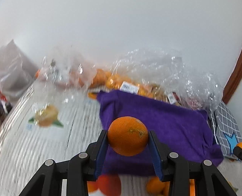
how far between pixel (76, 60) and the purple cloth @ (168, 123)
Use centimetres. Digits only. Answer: 32.3
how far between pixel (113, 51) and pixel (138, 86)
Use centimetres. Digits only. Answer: 16.3
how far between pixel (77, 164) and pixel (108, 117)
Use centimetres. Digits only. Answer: 17.7
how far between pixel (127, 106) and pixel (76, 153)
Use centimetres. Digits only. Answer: 18.9
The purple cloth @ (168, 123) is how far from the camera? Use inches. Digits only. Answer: 12.6
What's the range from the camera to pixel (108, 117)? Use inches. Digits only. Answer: 9.5
